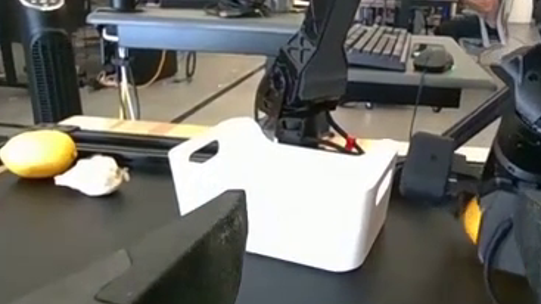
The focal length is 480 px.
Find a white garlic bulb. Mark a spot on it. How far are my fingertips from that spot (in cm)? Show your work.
Where the fingertips would meet: at (384, 208), depth ≈ 11.0 cm
White garlic bulb: at (95, 177), depth ≈ 51.1 cm
Ahead = object depth - fingertip depth = 51.1 - 11.0 = 40.1 cm
Right of the fingertips ≈ -27.4 cm
Down from the fingertips ≈ 3.8 cm
Total distance = sqrt(ahead^2 + right^2 + down^2) = sqrt(40.1^2 + (-27.4)^2 + 3.8^2) = 48.7 cm
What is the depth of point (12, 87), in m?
3.673
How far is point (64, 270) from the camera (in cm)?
39.5
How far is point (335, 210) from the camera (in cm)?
38.9
